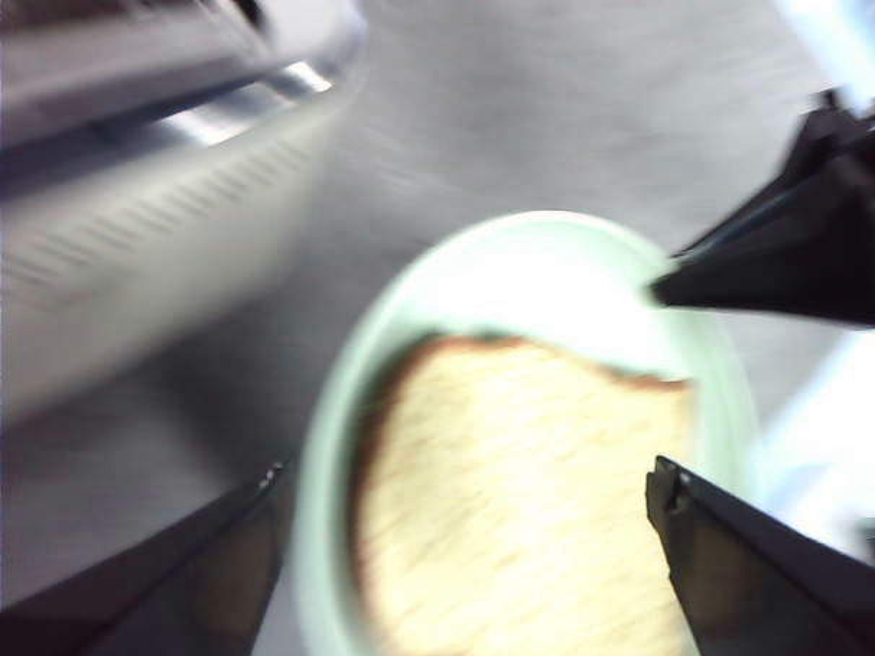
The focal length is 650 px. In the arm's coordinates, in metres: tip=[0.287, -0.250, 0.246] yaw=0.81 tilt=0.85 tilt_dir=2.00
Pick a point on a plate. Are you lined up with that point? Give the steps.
Plate: at (556, 278)
Going straight down, the gripper lands at: (372, 534)
Gap right in the picture ≈ 0.066 m
Gap up in the picture ≈ 0.099 m
Picture right, in the arm's axes = (cos(yaw), sin(yaw)) = (cos(0.81), sin(0.81)) = (0.689, 0.724)
Picture up, in the arm's axes = (-sin(yaw), cos(yaw)) = (-0.724, 0.689)
Move = gap right × picture right + gap up × picture up = 0.066 × (0.689, 0.724) + 0.099 × (-0.724, 0.689) = (-0.026, 0.116) m
Goal = tip + move = (0.287, -0.250) + (-0.026, 0.116) = (0.261, -0.134) m
Distance to move = √((-0.026)² + 0.116²) = 0.119 m
Lined up (within 0.02 m)? 0.119 ≥ 0.02, so no
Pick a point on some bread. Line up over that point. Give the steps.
Bread: at (508, 559)
Going straight down, the gripper lands at: (372, 534)
Gap right in the picture ≈ 0.048 m
Gap up in the picture ≈ -0.005 m
Picture right, in the arm's axes = (cos(yaw), sin(yaw)) = (cos(0.81), sin(0.81)) = (0.689, 0.724)
Picture up, in the arm's axes = (-sin(yaw), cos(yaw)) = (-0.724, 0.689)
Move = gap right × picture right + gap up × picture up = 0.048 × (0.689, 0.724) + (-0.005) × (-0.724, 0.689) = (0.037, 0.031) m
Goal = tip + move = (0.287, -0.250) + (0.037, 0.031) = (0.324, -0.219) m
Distance to move = √(0.037² + 0.031²) = 0.048 m
Lined up before the move (within 0.02 m)? 0.048 ≥ 0.02, so no
